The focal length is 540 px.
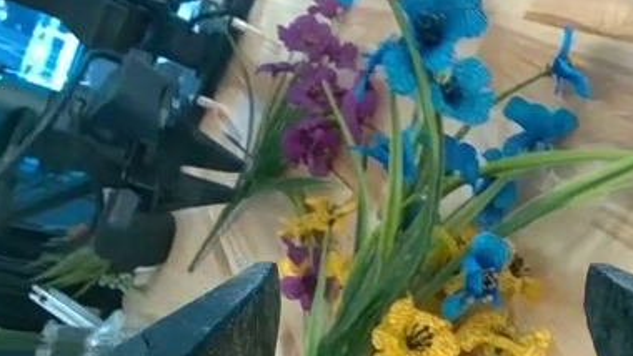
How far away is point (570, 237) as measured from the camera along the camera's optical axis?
0.663 ft

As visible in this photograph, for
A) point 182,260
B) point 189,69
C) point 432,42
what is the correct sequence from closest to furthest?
point 432,42
point 182,260
point 189,69

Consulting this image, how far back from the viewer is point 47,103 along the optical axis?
0.435m

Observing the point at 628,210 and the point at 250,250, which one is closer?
the point at 628,210

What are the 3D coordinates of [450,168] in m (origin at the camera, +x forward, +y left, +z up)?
(0.211, -0.054, 0.004)

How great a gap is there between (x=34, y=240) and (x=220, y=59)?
0.345m

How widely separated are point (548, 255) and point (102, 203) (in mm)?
319

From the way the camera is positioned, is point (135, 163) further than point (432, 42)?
Yes

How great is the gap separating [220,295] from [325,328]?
0.171m

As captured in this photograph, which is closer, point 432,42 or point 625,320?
point 625,320

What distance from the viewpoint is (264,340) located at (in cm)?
9.6

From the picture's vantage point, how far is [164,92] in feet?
1.461

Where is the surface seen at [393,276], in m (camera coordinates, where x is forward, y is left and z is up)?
(0.219, -0.032, -0.041)

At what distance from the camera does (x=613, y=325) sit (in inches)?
3.44

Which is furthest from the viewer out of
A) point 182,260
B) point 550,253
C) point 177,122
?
point 182,260

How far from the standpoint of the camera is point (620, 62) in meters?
0.207

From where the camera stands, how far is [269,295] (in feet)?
0.319

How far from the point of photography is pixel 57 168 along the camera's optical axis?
1.437ft

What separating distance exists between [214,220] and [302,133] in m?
0.198

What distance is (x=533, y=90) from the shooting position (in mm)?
244

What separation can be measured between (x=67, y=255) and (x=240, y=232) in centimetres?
25.1

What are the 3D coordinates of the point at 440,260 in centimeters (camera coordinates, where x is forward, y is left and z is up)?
(21.7, -5.1, -3.4)

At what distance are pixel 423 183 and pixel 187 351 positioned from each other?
15.2cm
